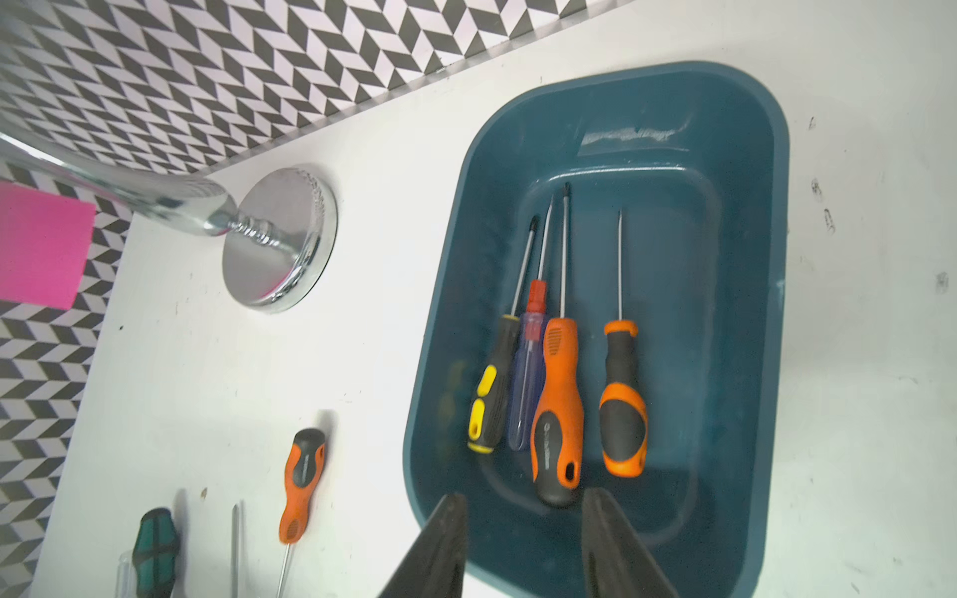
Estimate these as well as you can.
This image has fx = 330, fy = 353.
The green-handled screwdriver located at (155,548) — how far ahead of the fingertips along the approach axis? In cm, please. 11.8 centimeters
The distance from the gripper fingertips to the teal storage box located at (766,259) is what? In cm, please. 13.6 centimeters
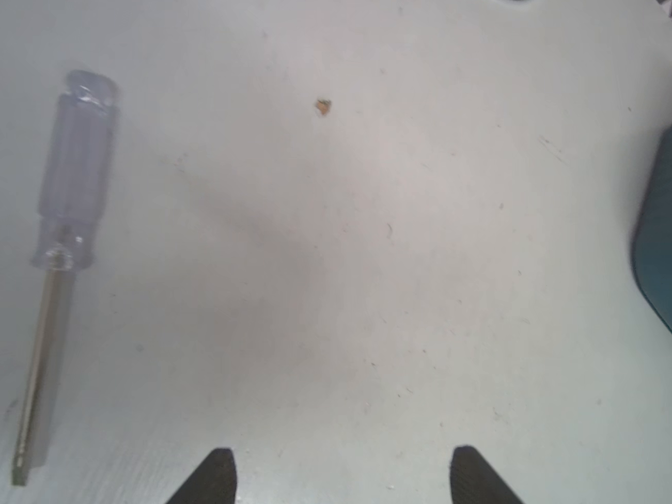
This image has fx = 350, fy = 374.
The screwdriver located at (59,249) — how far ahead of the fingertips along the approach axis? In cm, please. 6.5 centimeters
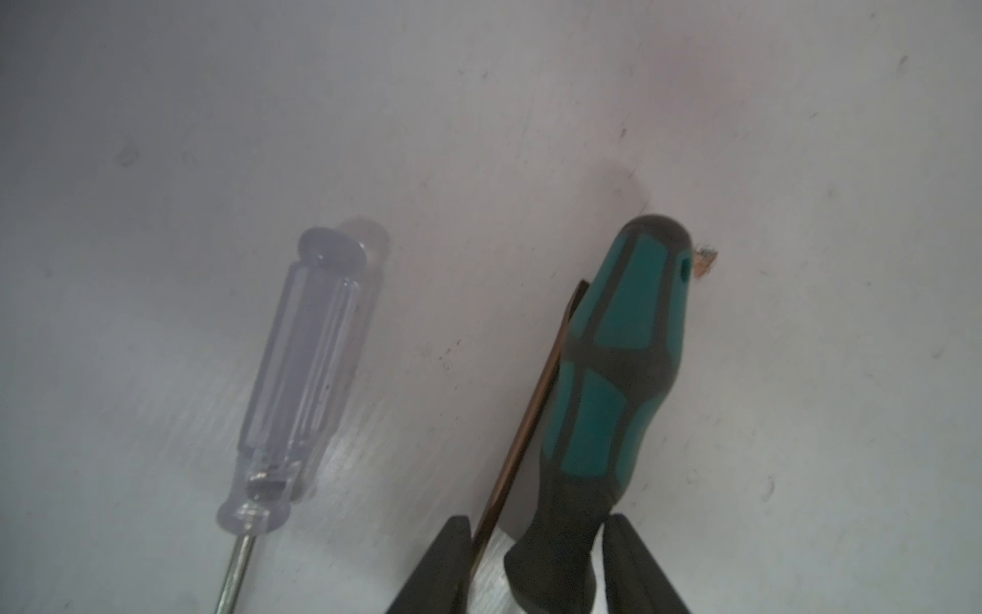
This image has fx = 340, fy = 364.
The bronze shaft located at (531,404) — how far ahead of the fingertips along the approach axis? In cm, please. 2.1 centimeters
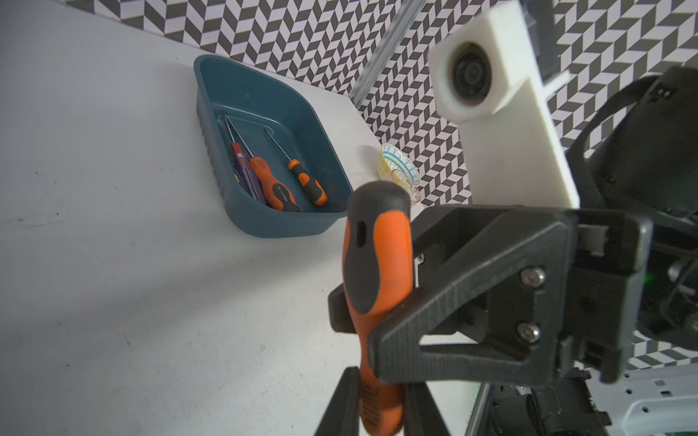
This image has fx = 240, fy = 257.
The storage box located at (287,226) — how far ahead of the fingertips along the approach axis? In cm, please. 20.2 centimeters
